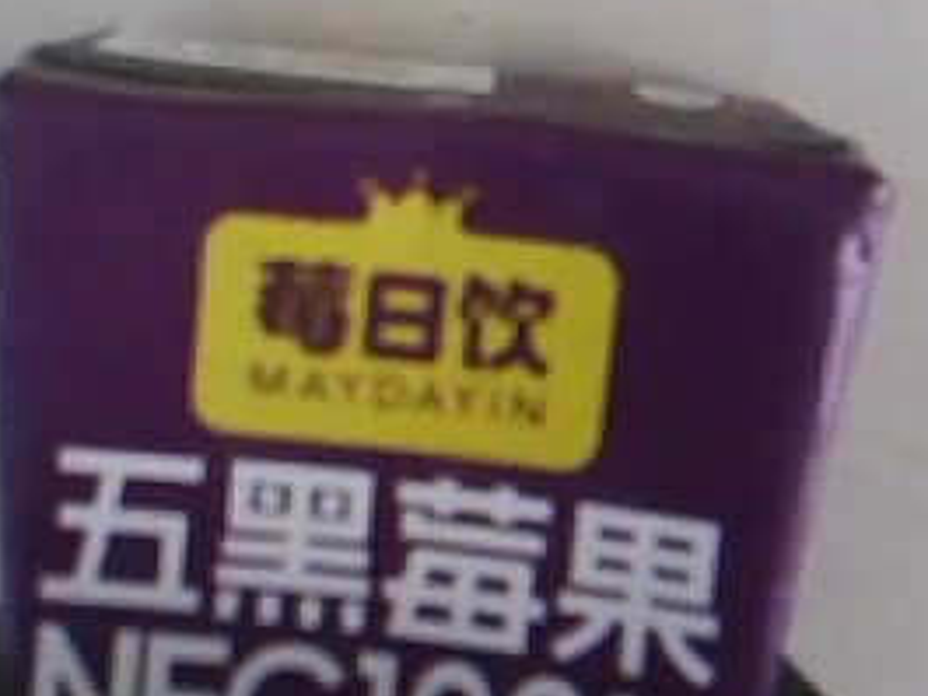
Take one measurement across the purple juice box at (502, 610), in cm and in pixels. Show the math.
Actual size ≈ 4.2 cm
Edges: (1, 610), (786, 610)
Apparent size = 786 − 1 = 785 px
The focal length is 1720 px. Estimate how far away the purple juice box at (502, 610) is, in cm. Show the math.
Depth = focal length × actual size ÷ apparent size = 1720 × 4.2 ÷ 785 = 9.2 cm
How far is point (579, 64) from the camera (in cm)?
11.8
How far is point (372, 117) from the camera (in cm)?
8.9
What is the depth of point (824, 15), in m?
0.116
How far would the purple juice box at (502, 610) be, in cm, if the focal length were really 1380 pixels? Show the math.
Depth = focal length × actual size ÷ apparent size = 1380 × 4.2 ÷ 785 = 7.4 cm
